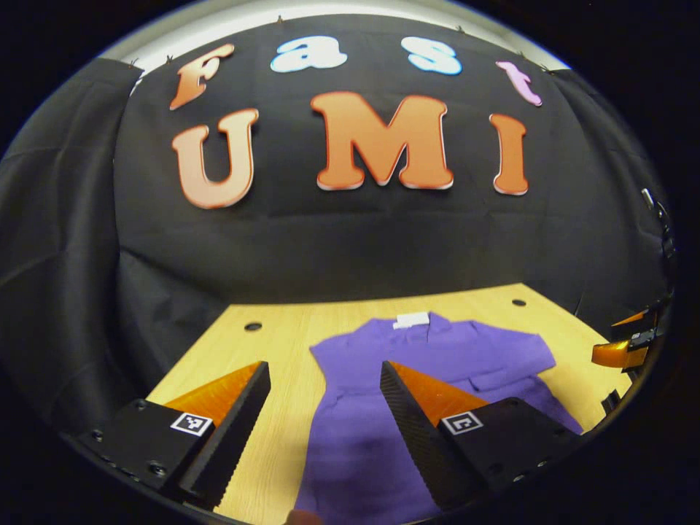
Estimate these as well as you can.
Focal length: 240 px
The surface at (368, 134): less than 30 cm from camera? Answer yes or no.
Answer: no
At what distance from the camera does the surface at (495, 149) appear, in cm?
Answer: approximately 55 cm
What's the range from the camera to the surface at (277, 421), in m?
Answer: approximately 0.29 m
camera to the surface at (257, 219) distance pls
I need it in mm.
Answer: approximately 644 mm
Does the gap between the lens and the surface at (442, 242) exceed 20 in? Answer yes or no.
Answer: yes
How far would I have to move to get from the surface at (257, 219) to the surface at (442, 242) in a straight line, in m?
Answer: approximately 0.57 m
